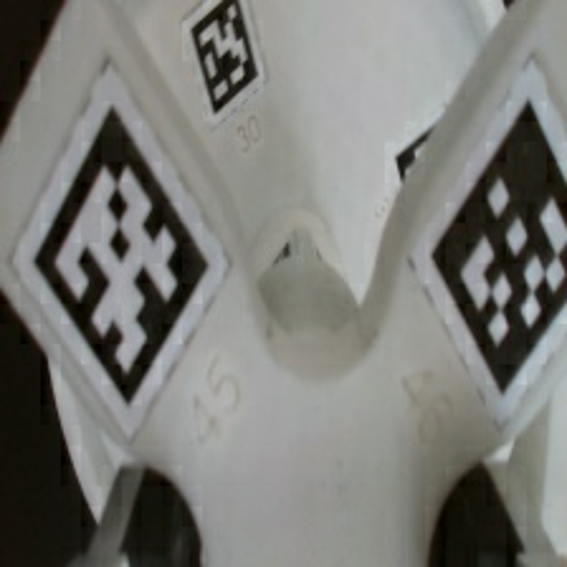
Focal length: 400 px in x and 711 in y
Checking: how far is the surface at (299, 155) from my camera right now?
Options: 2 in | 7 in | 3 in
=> 7 in
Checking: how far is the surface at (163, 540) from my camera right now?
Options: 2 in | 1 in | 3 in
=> 3 in
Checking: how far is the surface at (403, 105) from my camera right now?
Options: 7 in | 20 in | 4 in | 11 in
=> 7 in
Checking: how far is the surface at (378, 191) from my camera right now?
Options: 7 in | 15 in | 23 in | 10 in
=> 7 in
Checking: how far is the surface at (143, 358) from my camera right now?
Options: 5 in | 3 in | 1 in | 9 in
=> 3 in
